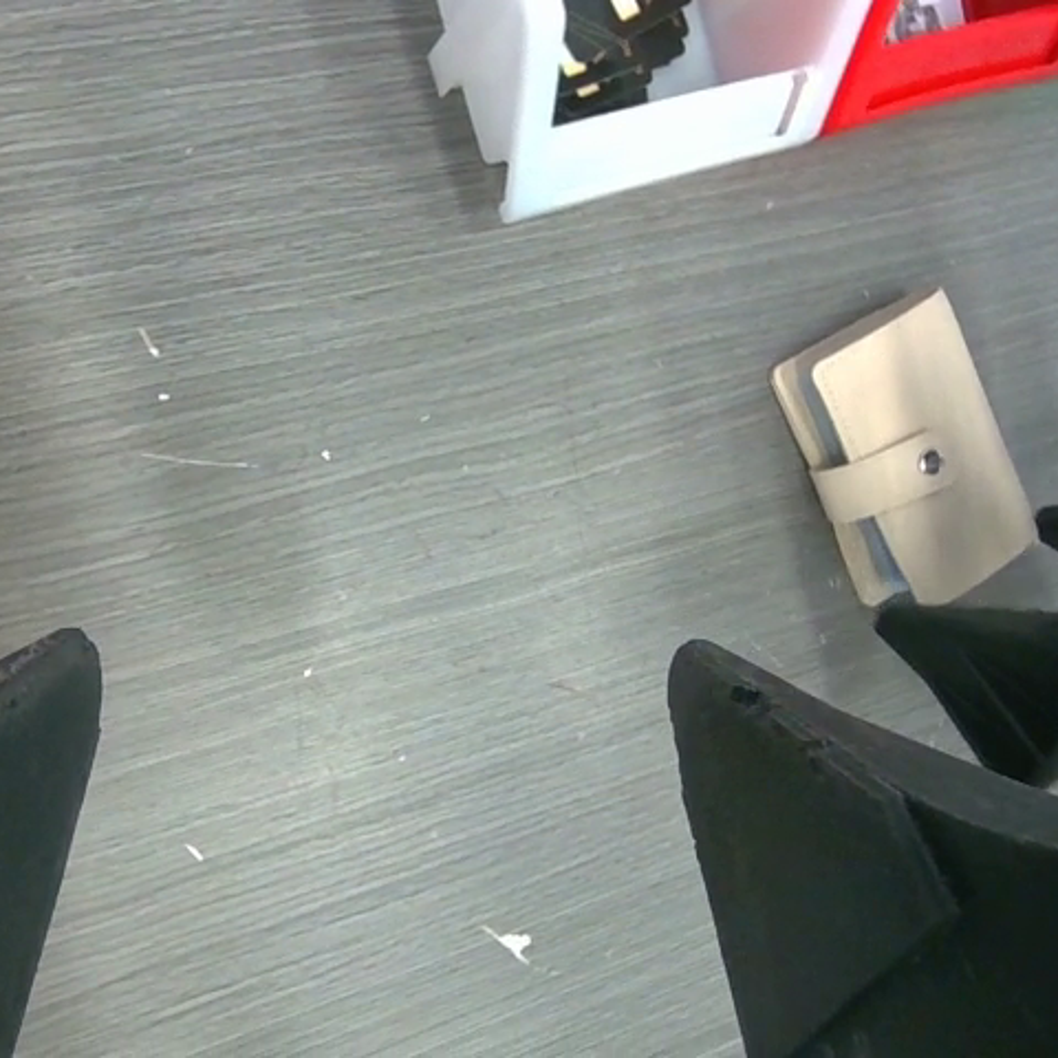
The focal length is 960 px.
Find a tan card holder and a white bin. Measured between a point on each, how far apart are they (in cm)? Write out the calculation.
Tan card holder: at (880, 391), depth ≈ 34.5 cm
White bin: at (737, 104), depth ≈ 30.6 cm
Difference in the image plane ≈ 10.9 cm
Depth difference = 34.5 - 30.6 = 3.9 cm
Straight-line distance = sqrt(difference in the image plane^2 + depth difference^2) = sqrt(10.9^2 + 3.9^2) = 11.6 cm
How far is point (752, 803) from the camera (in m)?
0.112
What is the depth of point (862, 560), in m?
0.366
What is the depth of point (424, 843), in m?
0.333
